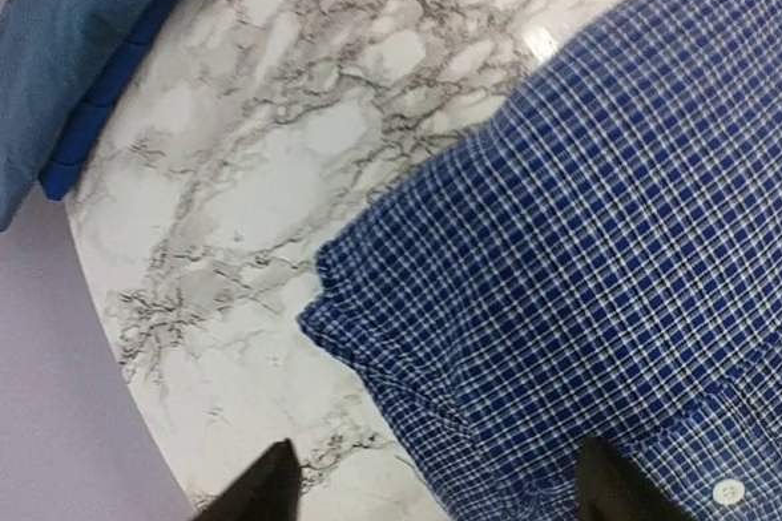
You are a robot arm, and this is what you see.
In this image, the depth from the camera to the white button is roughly 12.3 cm.
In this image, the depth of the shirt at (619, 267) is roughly 13.2 cm.
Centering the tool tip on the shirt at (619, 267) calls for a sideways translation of 5.7 cm to the right.
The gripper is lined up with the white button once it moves 10.8 cm to the right and 5.1 cm down.
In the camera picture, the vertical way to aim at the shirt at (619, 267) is up.
